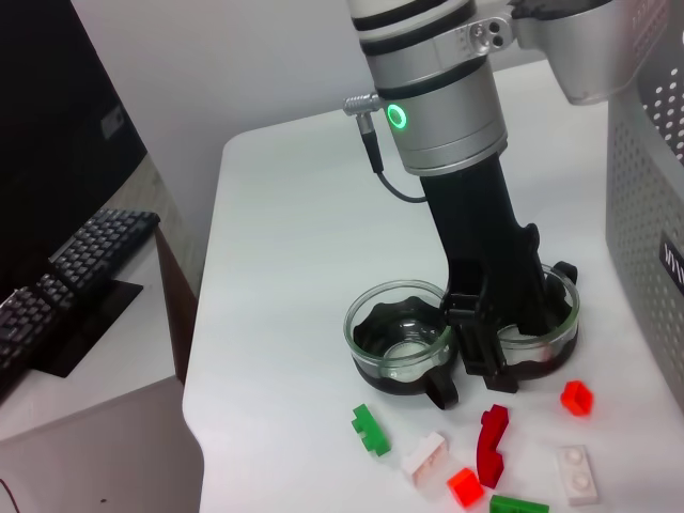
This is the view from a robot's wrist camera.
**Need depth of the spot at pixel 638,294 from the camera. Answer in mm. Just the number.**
411

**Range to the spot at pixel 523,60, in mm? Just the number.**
750

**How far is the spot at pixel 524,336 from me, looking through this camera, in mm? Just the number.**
403

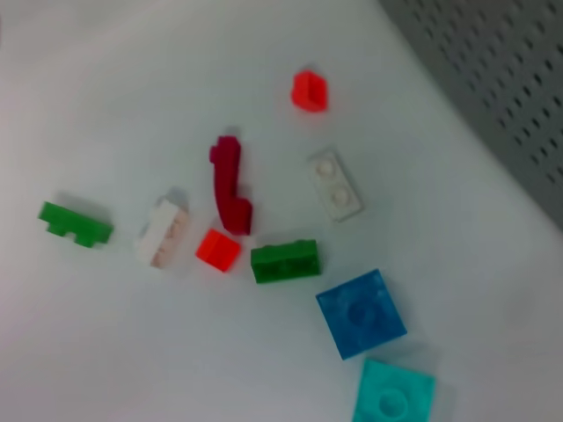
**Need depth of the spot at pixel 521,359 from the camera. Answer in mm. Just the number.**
242

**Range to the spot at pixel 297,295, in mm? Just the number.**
259

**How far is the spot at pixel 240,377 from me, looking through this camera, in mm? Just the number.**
253

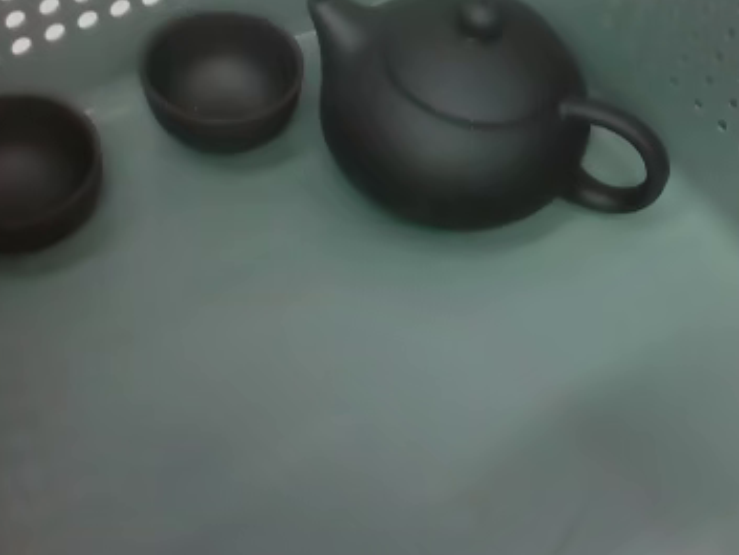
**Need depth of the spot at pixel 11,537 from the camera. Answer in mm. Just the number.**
335

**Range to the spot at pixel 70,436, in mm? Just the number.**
351

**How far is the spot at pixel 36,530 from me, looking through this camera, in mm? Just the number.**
337

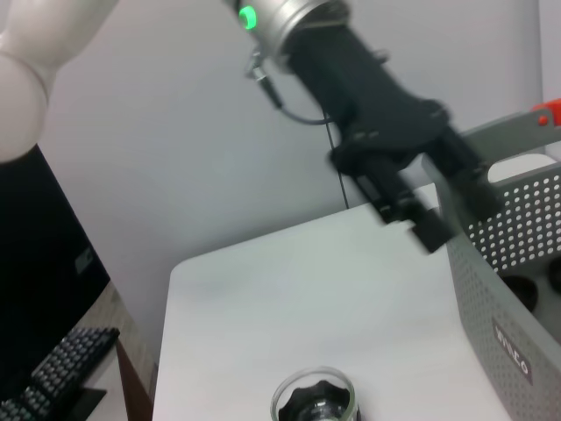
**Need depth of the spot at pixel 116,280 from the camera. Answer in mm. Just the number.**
868

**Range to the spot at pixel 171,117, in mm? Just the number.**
745

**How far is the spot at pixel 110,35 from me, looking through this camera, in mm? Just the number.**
687

